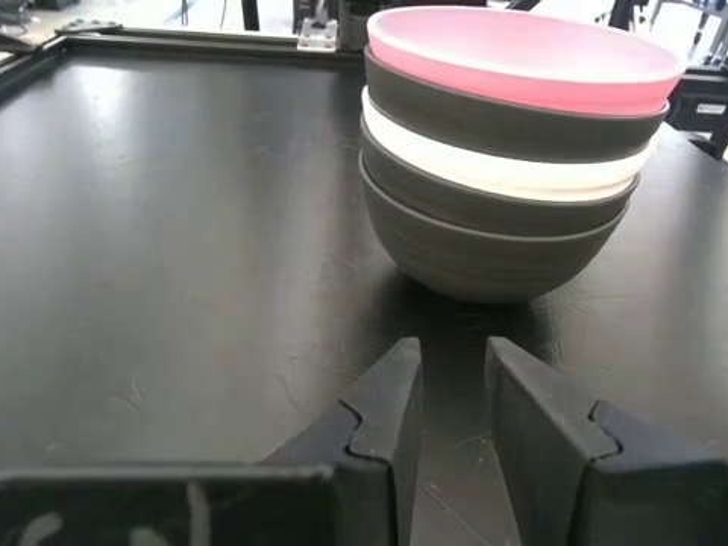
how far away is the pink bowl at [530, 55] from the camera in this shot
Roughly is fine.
Roughly 28 cm
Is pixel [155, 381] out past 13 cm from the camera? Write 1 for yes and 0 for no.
1
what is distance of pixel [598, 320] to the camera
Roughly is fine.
Roughly 28 cm
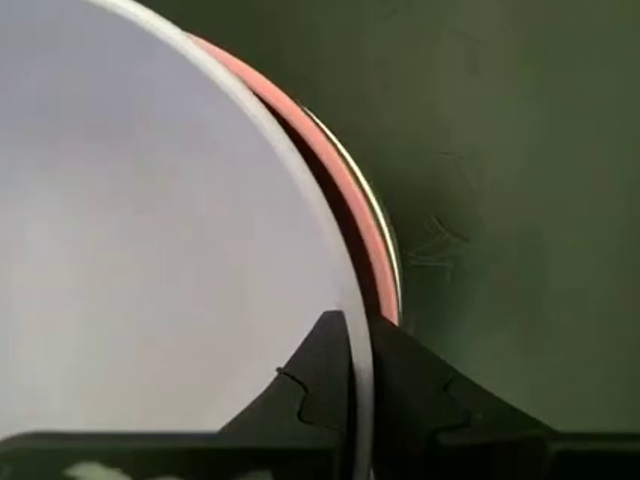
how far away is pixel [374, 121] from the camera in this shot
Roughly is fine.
Roughly 24 cm
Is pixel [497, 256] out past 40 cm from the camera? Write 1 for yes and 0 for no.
0
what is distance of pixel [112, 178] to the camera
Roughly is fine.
Roughly 13 cm
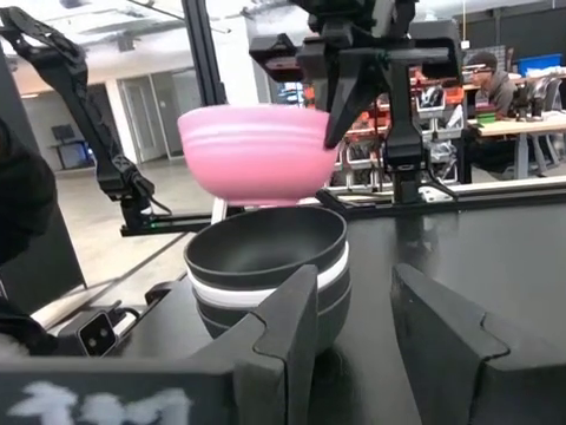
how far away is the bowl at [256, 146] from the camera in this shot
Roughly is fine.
Roughly 29 cm
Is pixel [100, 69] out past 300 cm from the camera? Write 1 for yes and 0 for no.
1
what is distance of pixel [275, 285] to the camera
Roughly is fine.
Roughly 29 cm
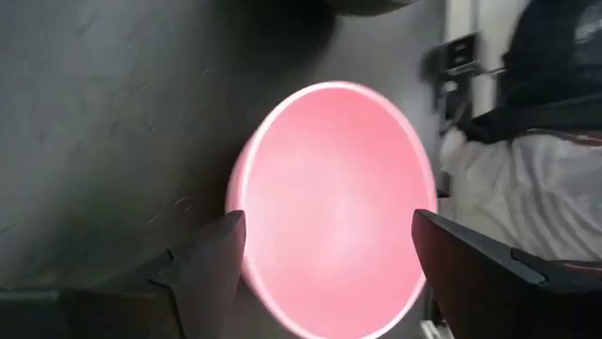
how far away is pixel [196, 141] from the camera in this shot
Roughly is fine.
Roughly 20 cm
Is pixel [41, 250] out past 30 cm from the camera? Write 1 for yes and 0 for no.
0
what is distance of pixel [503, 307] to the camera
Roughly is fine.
Roughly 7 cm
